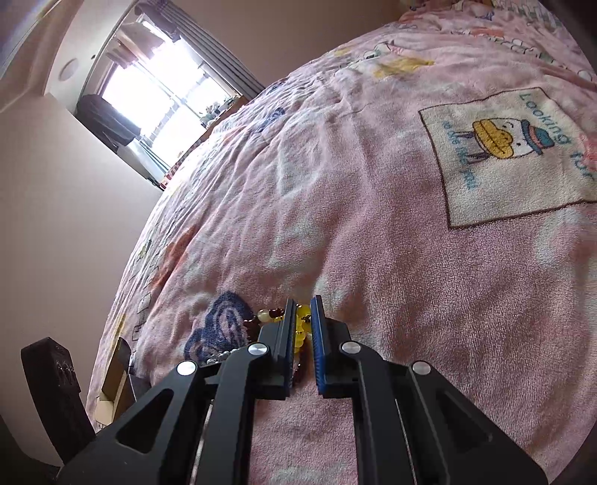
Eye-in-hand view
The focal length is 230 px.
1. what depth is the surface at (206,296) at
10.1 inches
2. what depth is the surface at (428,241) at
5.0 inches
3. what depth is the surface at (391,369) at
2.6 inches
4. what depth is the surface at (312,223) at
8.0 inches
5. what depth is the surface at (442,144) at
6.3 inches
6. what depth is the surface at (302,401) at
5.3 inches
